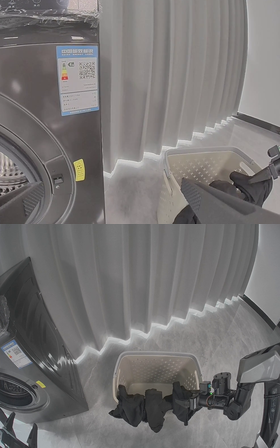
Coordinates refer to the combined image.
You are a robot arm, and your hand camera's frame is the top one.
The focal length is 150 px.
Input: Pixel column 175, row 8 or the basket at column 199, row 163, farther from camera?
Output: pixel column 175, row 8
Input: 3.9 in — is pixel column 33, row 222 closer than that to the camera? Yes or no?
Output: no
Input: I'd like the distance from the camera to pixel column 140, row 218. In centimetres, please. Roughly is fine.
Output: 62 cm
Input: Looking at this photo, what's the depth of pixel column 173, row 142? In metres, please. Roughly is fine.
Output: 1.22 m
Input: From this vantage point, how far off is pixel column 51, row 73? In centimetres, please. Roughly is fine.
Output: 18 cm
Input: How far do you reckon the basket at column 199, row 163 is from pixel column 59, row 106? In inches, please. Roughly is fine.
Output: 25 in
